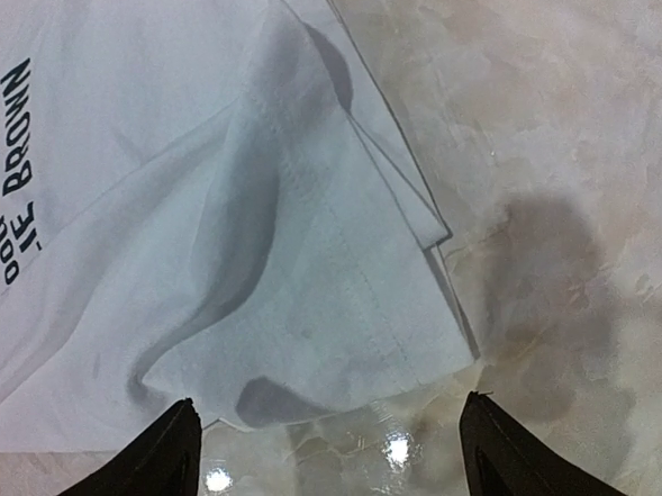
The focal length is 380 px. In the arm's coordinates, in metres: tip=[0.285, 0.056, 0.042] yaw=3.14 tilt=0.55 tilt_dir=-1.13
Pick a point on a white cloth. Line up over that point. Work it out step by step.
White cloth: pixel (101, 147)
Spot straight below the gripper: (353, 383)
Gap right in the image ~ -0.117 m
Gap up in the image ~ 0.095 m
Image right, in the arm's axes = (cos(yaw), sin(yaw)) = (cos(3.14), sin(3.14)) = (-1.000, 0.002)
Image up, in the arm's axes = (-sin(yaw), cos(yaw)) = (-0.002, -1.000)
Move = gap right * image right + gap up * image up = -0.117 * (-1.000, 0.002) + 0.095 * (-0.002, -1.000) = (0.117, -0.095) m
Target = tip + move = (0.285, 0.056) + (0.117, -0.095) = (0.402, -0.039) m
Distance to move = sqrt(0.117**2 + (-0.095)**2) = 0.151 m
Lined up already (within 0.02 m)? 0.151 >= 0.02, so no
